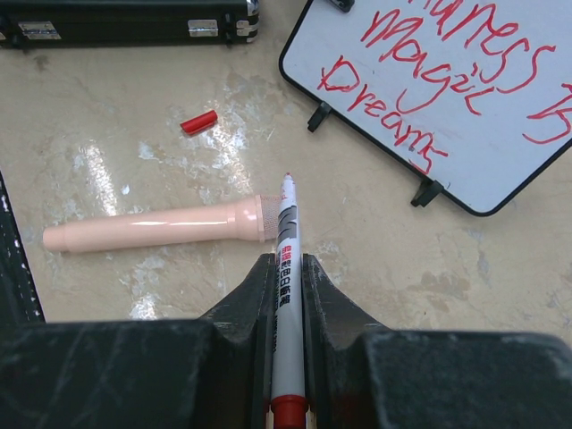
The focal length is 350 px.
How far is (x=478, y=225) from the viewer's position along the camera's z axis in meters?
0.415

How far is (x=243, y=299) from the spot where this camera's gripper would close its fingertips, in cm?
5.7

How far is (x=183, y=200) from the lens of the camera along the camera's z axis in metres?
0.375

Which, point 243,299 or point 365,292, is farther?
point 365,292

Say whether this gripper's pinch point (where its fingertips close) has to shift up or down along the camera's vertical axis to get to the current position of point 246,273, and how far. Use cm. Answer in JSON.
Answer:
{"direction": "down", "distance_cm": 3.8}

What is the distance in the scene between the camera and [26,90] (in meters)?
0.379

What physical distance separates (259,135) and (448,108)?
0.679 ft

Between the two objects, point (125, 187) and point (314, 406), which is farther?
point (125, 187)

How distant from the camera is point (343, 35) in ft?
1.231

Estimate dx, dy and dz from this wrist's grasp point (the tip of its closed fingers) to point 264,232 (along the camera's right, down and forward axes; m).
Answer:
(-0.026, -0.006, 0.189)

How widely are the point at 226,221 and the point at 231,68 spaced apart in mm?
203

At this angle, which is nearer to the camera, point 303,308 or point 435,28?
point 303,308

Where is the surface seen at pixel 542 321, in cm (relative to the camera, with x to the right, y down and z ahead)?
(28.5, 11.5, 39.6)

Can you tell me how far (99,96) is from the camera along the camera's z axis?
0.390 metres

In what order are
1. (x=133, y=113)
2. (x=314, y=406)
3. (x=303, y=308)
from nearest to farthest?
(x=314, y=406)
(x=303, y=308)
(x=133, y=113)

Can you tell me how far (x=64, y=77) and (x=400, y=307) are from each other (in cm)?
45.0

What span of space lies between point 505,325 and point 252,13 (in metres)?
0.447

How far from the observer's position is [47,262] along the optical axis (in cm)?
34.0

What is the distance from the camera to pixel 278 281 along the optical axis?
0.409 feet

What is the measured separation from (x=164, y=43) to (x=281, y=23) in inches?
5.86

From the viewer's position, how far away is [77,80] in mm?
390

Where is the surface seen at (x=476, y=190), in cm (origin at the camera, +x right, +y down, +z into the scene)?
(20.1, -3.2, 38.3)

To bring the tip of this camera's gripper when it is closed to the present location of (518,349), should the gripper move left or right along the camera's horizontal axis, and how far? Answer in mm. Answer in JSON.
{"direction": "right", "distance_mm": 23}

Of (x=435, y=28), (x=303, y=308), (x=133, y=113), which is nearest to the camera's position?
(x=303, y=308)

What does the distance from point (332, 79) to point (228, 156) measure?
0.474 ft

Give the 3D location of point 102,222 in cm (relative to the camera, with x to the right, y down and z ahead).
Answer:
(-18.1, 0.2, 33.2)

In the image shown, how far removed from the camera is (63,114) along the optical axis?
37.8 cm
